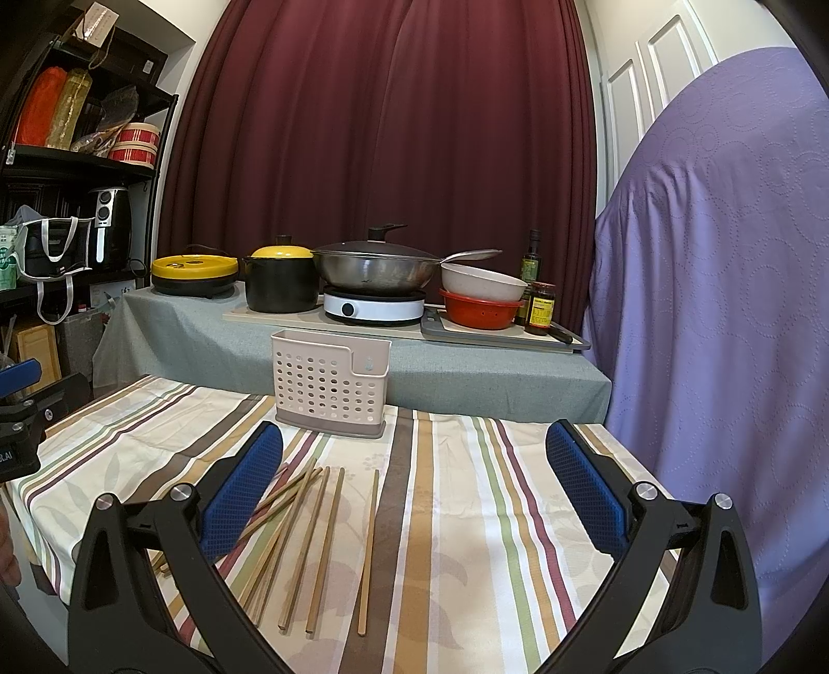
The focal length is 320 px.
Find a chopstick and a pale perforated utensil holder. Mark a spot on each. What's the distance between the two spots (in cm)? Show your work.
Chopstick: pixel (335, 504), depth ≈ 32.1 cm
Pale perforated utensil holder: pixel (329, 380), depth ≈ 46.2 cm
Difference in the image plane ≈ 13.1 cm
Depth difference = 46.2 - 32.1 = 14.1 cm
Straight-line distance = sqrt(difference in the image plane^2 + depth difference^2) = sqrt(13.1^2 + 14.1^2) = 19.2 cm
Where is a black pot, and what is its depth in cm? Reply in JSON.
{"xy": [280, 275], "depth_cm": 74.5}
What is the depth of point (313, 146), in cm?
101.3
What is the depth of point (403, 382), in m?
0.629
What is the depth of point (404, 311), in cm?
72.3
